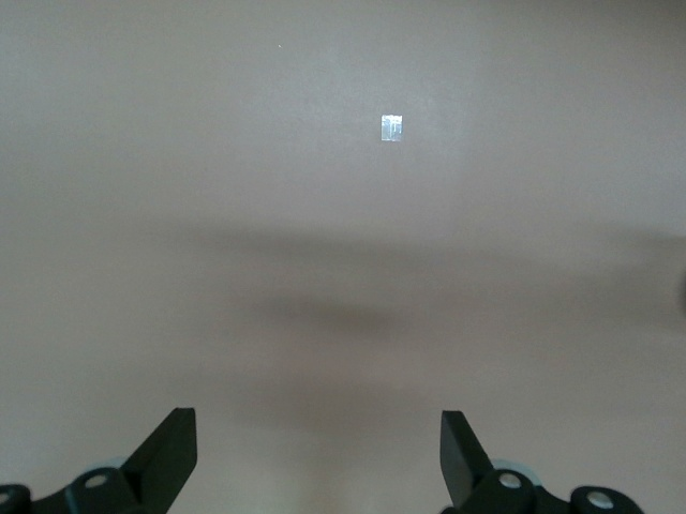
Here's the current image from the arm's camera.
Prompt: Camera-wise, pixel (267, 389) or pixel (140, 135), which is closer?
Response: pixel (140, 135)

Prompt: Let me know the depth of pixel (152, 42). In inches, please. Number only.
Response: 19.3

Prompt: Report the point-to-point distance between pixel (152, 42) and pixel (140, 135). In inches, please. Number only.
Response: 4.3

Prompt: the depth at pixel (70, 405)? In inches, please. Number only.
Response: 24.2

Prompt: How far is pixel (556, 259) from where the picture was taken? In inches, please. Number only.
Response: 21.8

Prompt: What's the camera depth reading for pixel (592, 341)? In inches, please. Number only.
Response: 22.9

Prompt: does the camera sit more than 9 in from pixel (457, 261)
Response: yes

